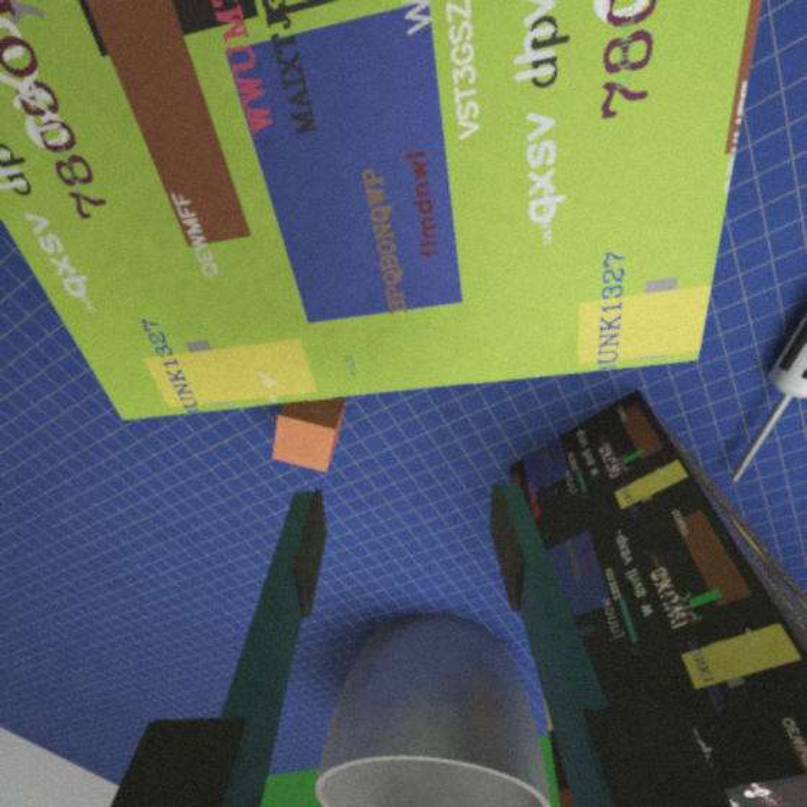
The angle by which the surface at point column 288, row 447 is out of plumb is 90 degrees.
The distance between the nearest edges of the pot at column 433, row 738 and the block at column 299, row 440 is 14.8 centimeters.
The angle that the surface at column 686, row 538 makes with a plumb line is 0 degrees.
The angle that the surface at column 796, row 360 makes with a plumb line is 37 degrees.
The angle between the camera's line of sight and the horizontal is 56 degrees.
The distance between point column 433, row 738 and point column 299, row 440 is 17.9 centimeters.
